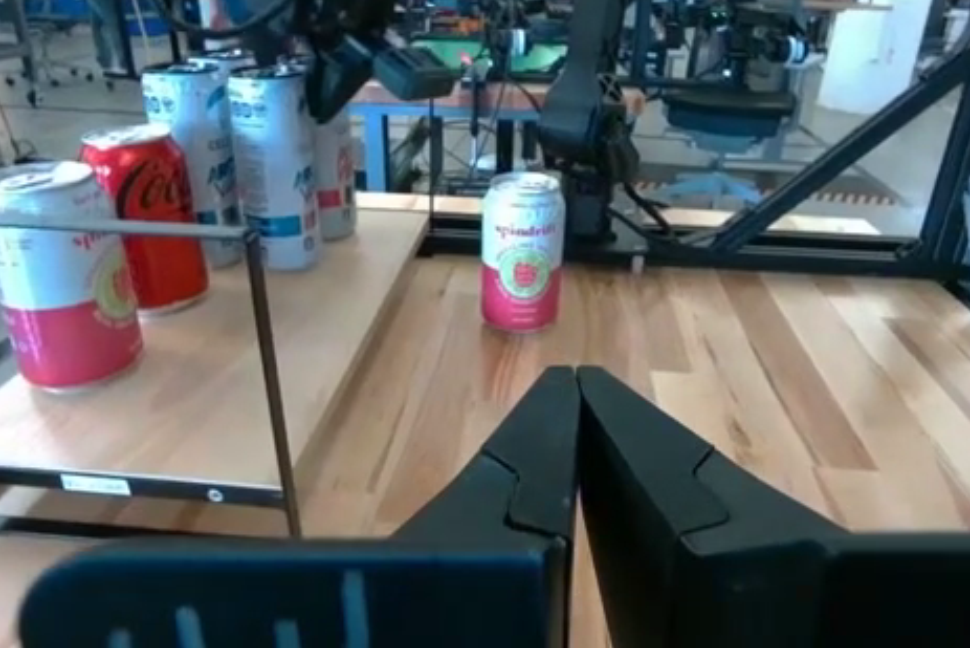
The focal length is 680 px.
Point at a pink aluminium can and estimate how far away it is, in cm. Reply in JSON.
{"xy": [522, 202], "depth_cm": 51.6}
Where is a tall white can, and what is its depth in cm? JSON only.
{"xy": [336, 193], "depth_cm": 60.5}
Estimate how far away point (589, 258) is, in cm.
70.1
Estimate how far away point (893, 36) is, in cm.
387.6
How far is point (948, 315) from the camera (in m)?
0.626
